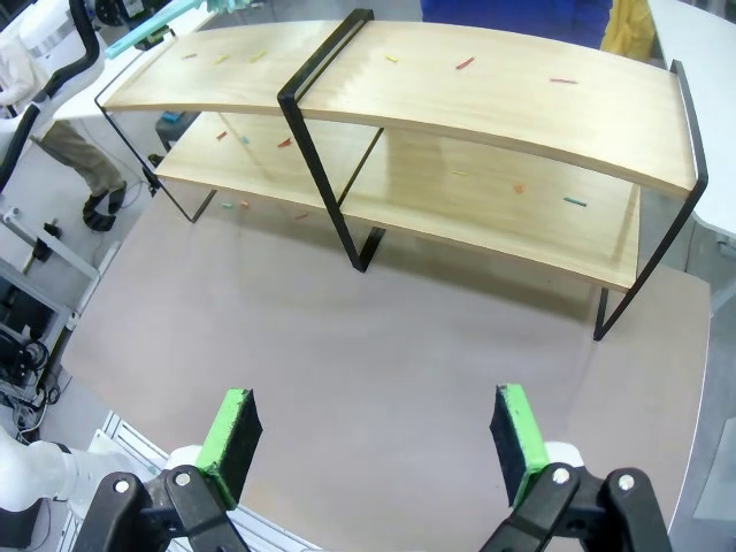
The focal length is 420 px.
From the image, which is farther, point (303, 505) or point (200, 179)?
point (200, 179)

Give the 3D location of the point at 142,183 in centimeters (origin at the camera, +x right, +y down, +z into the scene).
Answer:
(-145.5, -64.4, 232.2)

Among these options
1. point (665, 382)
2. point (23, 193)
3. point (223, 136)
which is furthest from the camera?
point (23, 193)

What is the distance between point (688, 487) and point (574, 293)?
97.0 centimetres

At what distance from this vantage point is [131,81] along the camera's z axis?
0.56 meters

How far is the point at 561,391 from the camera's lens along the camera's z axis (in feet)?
1.75

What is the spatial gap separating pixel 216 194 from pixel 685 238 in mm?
1507

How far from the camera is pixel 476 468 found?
0.51 metres

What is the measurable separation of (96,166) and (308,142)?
2.31m

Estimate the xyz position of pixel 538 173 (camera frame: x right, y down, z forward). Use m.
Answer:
(0.231, -0.151, 0.517)

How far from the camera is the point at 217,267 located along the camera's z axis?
76.0cm

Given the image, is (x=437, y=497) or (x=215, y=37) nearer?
(x=437, y=497)

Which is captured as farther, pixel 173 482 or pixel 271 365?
pixel 271 365

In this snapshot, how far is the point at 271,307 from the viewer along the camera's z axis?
0.69 meters

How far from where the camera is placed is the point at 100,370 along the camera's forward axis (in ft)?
2.33

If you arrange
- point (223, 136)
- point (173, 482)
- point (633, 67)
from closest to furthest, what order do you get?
point (173, 482) < point (633, 67) < point (223, 136)

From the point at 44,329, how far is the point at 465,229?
2.35 meters

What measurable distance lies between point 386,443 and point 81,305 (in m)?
2.22

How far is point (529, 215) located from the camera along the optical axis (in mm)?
489

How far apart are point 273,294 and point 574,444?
53.7cm

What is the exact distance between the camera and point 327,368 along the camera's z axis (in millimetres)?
625

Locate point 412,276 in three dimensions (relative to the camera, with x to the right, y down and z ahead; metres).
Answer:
(0.070, -0.012, 0.667)

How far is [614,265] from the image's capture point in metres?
0.43
